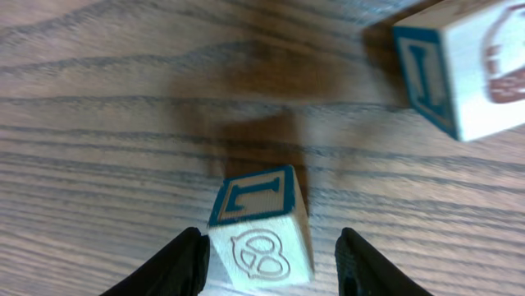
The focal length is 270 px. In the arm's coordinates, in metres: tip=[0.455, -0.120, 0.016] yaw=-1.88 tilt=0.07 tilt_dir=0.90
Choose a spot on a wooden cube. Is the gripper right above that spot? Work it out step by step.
Wooden cube: pixel (259, 233)
Going straight down, the gripper lands at: (260, 243)
Offset right in the image ≈ 0.000 m
Offset up in the image ≈ 0.010 m
Image right, in the arm's axes = (cos(yaw), sin(yaw)) = (cos(-1.88), sin(-1.88)) = (-0.304, -0.953)
Image up, in the arm's axes = (-sin(yaw), cos(yaw)) = (0.953, -0.304)
Move = offset right × image right + offset up × image up = 0.000 × (-0.304, -0.953) + 0.010 × (0.953, -0.304) = (0.010, -0.003) m
Target = tip + move = (0.455, -0.120) + (0.010, -0.003) = (0.465, -0.123) m
Length of the move = √(0.010² + (-0.003)²) = 0.010 m
Lined up (within 0.02 m)? 0.010 < 0.02, so yes
